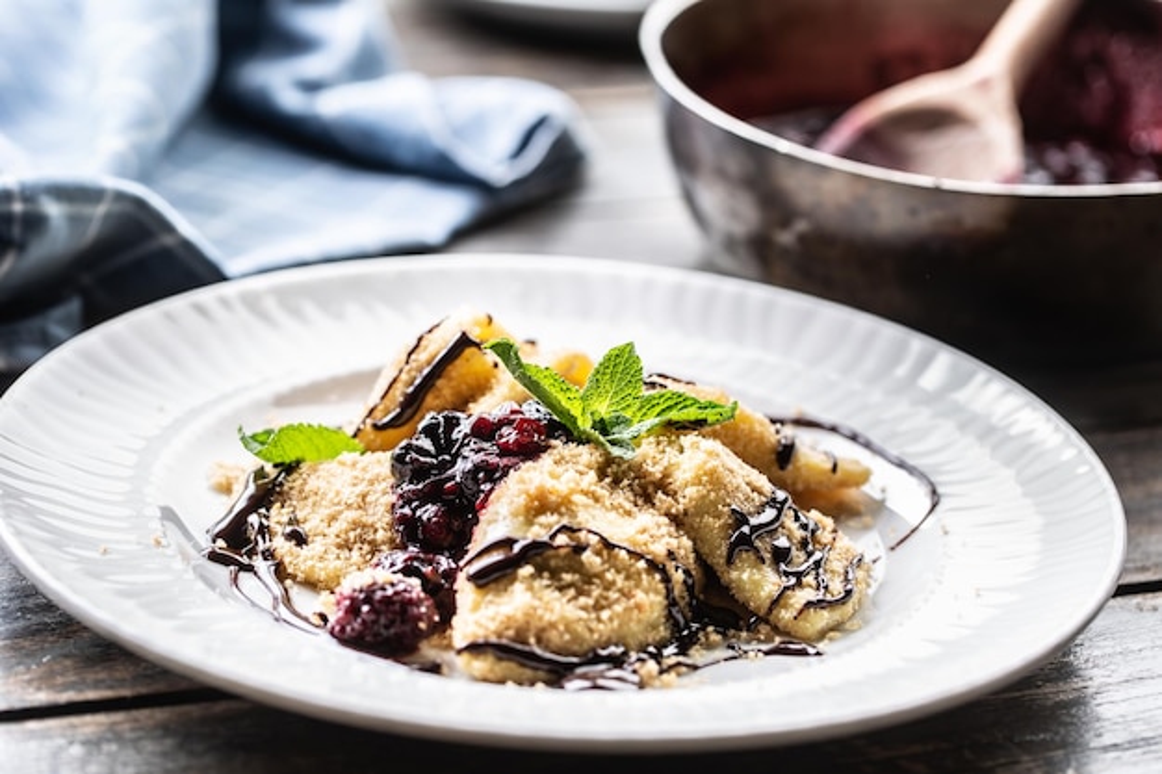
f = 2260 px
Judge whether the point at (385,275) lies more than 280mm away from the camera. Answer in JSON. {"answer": true}
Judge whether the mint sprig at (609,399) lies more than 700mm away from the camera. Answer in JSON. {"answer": false}
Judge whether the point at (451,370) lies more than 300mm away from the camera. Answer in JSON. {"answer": true}
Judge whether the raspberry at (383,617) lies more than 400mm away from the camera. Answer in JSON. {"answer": true}
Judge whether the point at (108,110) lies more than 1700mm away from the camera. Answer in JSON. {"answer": false}
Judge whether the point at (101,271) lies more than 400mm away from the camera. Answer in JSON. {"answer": true}
